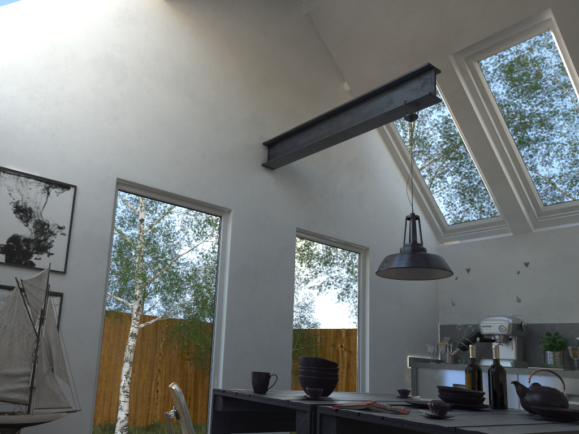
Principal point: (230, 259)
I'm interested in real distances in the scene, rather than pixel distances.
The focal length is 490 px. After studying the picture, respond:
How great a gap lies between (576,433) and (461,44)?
3.45 metres

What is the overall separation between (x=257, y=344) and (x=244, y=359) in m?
0.17

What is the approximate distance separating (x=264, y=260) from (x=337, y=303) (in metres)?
0.99

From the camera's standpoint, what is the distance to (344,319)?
15.3 feet

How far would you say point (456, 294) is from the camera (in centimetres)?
531

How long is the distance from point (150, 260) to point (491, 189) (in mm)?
3397

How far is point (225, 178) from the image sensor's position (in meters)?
3.95

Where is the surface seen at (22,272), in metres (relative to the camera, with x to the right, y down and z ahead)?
(-1.23, 0.08, 2.97)

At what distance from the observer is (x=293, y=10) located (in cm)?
468

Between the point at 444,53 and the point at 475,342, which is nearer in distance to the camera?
the point at 444,53

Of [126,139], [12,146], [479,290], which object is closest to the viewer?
[12,146]

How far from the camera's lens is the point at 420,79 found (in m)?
3.07

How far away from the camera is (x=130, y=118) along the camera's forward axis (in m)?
3.52

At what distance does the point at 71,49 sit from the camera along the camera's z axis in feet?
10.9

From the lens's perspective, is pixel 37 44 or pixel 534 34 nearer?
pixel 37 44

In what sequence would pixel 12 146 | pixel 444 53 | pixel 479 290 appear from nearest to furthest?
pixel 12 146
pixel 444 53
pixel 479 290

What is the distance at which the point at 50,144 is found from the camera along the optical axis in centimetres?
316

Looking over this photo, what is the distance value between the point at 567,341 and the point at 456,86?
2.40 metres

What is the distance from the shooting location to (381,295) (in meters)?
4.90

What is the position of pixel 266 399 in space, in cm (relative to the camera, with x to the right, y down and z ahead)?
(17, 68, 239)

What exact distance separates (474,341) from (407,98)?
2734 millimetres

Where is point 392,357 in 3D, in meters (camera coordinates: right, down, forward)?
(1.60, 0.97, 4.87)

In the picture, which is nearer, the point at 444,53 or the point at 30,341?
the point at 30,341
